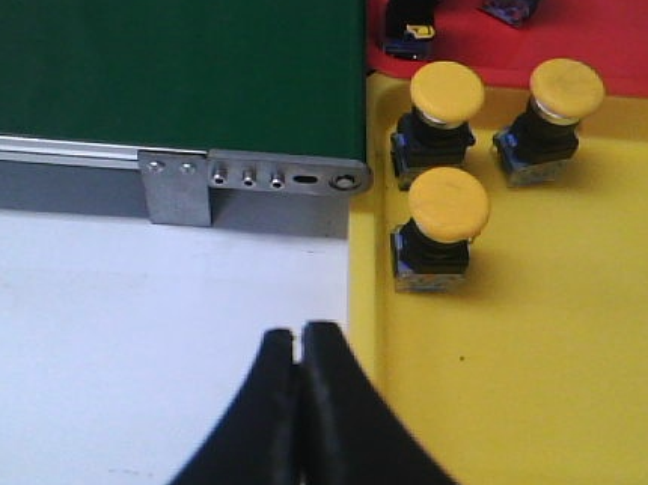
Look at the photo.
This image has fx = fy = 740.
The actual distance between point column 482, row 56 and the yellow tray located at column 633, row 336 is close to 198 mm.
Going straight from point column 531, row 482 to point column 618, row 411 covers 59 mm.
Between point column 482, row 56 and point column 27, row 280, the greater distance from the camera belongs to point column 482, row 56.
